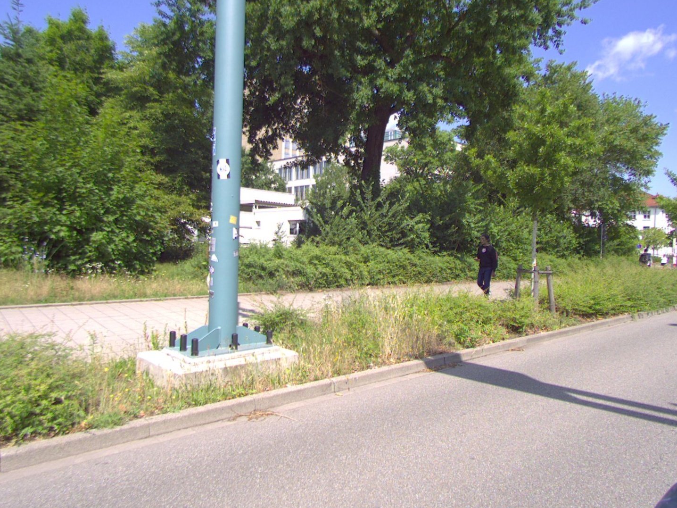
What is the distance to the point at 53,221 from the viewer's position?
36.9 feet

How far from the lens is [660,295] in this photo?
12475 millimetres

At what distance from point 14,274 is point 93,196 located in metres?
2.35

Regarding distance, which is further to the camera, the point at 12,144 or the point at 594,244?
the point at 594,244

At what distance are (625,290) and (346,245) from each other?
7.57 m

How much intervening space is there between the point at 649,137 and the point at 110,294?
95.9 feet

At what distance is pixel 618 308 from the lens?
37.6ft

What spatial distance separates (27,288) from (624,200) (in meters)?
34.9

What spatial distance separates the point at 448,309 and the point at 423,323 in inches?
18.0

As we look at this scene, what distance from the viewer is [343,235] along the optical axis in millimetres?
15075

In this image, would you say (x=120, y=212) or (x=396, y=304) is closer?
(x=396, y=304)

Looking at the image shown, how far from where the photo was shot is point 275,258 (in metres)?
12.9

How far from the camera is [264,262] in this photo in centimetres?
1250

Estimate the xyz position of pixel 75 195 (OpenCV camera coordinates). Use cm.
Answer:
(-672, -142, 1161)

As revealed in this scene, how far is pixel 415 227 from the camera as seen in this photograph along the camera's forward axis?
16.4 meters

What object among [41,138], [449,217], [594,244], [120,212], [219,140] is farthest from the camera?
[594,244]

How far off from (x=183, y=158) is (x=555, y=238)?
1917cm

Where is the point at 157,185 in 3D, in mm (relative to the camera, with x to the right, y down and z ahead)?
(-5146, -1871, 13049)

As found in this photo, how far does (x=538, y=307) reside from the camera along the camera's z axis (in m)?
9.06

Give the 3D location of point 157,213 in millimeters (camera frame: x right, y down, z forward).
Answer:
(-5227, -1119, 13226)

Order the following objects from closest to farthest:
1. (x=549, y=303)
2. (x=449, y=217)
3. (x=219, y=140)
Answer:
(x=219, y=140)
(x=549, y=303)
(x=449, y=217)

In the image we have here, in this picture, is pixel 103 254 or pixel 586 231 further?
pixel 586 231

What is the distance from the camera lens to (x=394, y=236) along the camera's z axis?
54.9ft
